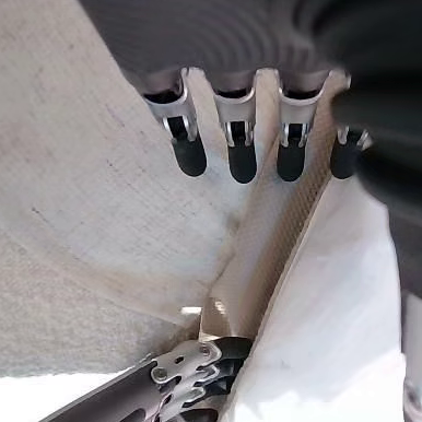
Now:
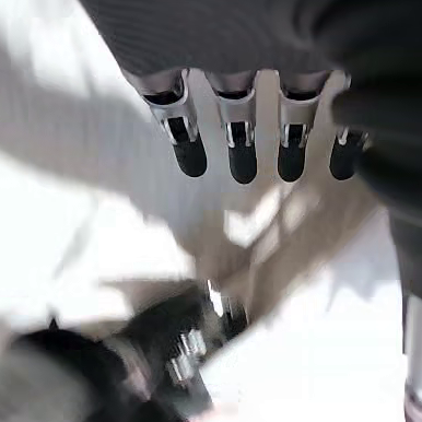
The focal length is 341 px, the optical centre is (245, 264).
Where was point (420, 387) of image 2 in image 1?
on the gripper
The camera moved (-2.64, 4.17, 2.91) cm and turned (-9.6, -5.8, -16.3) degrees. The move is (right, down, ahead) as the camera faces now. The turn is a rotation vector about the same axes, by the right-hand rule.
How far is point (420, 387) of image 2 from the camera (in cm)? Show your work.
In image 1: it moves with the camera, so can't triangulate
Depth by eye ≈ 7.7 cm
